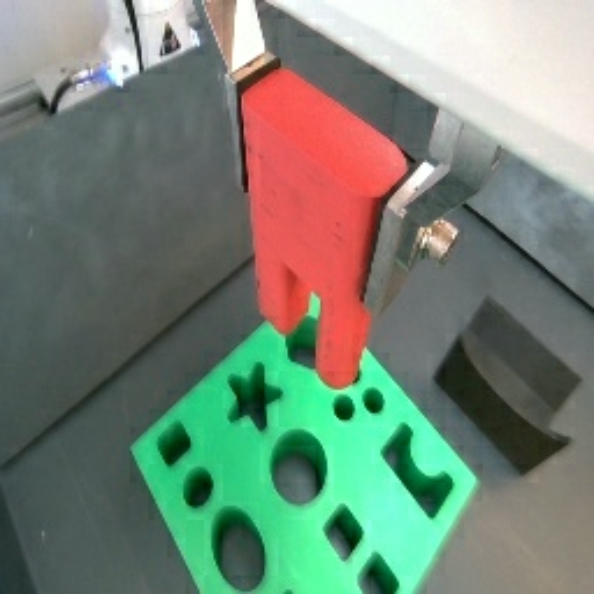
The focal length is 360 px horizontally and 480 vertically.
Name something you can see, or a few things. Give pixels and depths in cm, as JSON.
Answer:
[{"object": "green board", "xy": [172, 442], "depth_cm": 35.6}]

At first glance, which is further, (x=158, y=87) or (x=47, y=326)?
(x=158, y=87)

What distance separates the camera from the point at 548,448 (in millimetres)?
349

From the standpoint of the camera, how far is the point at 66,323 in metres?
0.384

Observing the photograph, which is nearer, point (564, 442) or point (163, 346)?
point (564, 442)

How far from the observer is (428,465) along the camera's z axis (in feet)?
1.112

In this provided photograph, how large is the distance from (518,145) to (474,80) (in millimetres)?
12

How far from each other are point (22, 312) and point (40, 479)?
128 mm

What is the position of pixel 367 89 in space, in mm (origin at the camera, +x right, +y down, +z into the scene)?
(138, -281, 644)

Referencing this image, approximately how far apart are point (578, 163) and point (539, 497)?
0.419m

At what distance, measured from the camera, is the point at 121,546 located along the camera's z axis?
0.339 meters

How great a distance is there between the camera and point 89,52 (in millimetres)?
690

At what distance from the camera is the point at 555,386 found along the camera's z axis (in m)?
0.417

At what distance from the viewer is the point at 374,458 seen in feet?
1.113

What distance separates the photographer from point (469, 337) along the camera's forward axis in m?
0.456

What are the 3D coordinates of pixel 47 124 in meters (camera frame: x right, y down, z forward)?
(-0.242, -0.131, 0.359)

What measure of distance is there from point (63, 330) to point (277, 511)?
0.265m

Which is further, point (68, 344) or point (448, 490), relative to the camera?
point (68, 344)
